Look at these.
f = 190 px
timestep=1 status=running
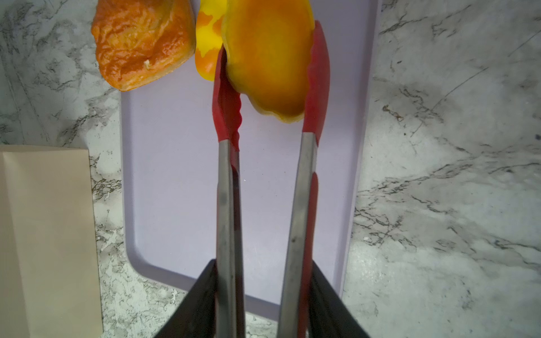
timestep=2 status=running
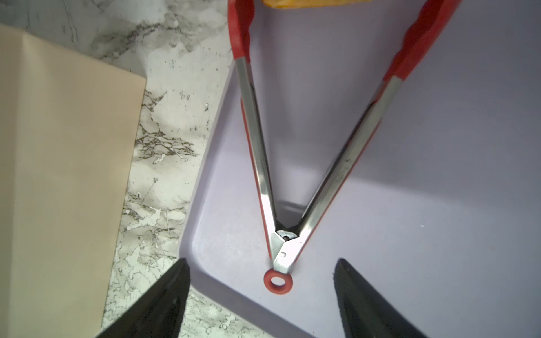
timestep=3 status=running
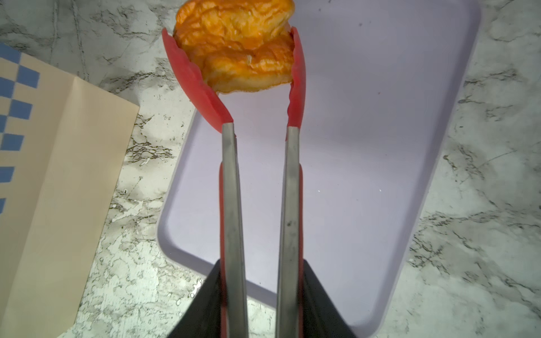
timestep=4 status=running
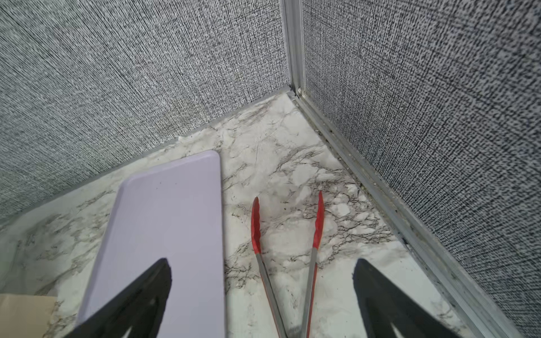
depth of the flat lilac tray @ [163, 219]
0.410 meters

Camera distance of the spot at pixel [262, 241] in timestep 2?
0.161 meters

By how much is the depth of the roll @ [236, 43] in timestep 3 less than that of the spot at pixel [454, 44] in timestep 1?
0.022 meters

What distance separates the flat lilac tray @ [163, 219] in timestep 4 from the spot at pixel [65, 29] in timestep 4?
0.371 meters

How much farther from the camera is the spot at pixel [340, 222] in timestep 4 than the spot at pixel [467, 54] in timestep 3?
0.112 meters

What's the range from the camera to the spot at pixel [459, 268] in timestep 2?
0.132 meters

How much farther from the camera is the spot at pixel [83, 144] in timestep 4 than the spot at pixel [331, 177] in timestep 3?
0.280 meters

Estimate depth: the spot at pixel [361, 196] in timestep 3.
0.216 meters

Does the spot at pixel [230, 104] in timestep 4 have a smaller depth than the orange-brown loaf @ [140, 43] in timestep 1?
no

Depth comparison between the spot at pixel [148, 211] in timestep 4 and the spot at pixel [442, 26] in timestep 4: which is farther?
the spot at pixel [148, 211] in timestep 4

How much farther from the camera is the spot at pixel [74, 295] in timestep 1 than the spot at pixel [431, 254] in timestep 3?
0.059 meters

